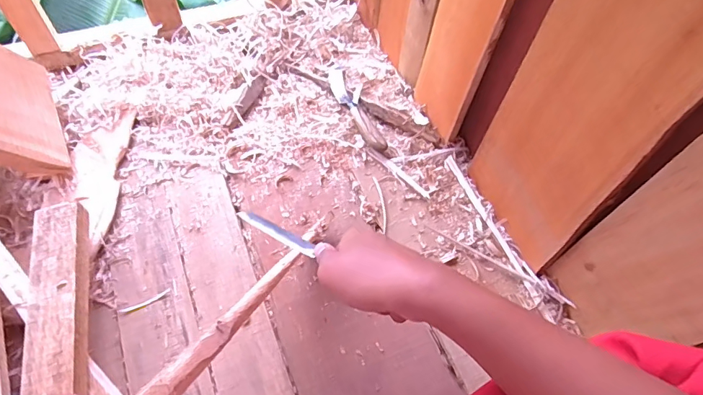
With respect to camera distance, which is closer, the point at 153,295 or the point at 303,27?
the point at 153,295

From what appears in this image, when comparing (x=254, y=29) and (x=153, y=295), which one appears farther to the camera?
(x=254, y=29)

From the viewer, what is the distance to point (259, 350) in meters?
0.533

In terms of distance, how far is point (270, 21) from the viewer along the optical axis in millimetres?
783

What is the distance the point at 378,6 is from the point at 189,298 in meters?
0.565

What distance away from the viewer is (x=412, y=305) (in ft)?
1.085

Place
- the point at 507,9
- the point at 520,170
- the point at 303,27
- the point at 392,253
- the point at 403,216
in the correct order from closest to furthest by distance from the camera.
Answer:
the point at 392,253 → the point at 507,9 → the point at 520,170 → the point at 403,216 → the point at 303,27

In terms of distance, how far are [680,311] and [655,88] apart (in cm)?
20.8

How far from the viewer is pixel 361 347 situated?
0.547 meters

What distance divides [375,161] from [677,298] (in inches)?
15.63

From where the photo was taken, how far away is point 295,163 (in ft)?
2.241

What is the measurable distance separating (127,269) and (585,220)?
1.815 ft

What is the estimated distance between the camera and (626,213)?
432 mm

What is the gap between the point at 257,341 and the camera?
537mm

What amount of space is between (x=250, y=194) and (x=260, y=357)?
0.763 ft

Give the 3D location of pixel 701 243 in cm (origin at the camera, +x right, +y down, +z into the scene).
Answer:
(28.3, 3.7, 37.6)

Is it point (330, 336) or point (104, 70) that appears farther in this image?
point (104, 70)

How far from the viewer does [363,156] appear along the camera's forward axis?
2.253 feet

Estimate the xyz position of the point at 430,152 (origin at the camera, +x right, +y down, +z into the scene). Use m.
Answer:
(0.120, -0.069, 0.688)

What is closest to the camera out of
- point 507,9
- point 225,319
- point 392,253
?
point 225,319

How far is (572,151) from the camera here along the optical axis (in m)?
0.467

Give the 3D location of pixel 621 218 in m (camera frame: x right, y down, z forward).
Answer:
(0.258, 0.020, 0.440)

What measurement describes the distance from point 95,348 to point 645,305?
60.8 cm
